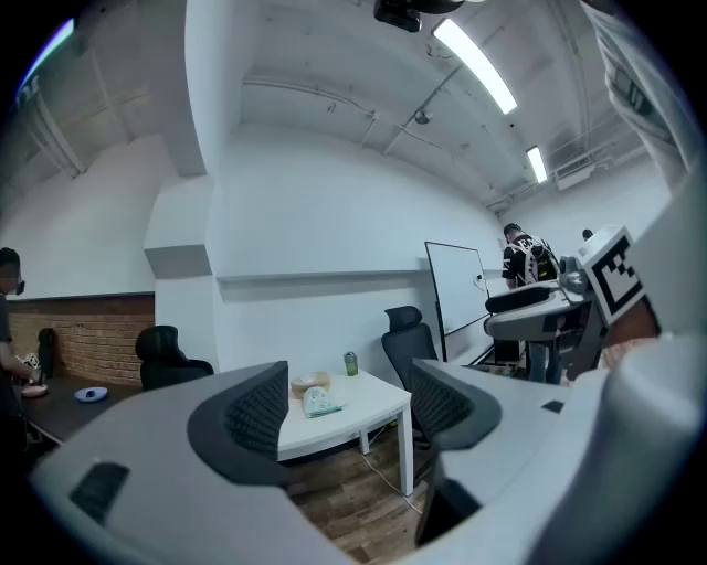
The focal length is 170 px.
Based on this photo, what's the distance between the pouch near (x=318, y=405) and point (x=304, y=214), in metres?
1.209 metres
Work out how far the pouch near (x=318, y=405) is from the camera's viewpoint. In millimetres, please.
627 millimetres
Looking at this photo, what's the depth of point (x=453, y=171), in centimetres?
219.8 centimetres
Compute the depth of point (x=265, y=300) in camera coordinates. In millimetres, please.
1077 millimetres
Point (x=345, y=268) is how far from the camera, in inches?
48.1 inches
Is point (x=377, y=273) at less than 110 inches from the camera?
Yes
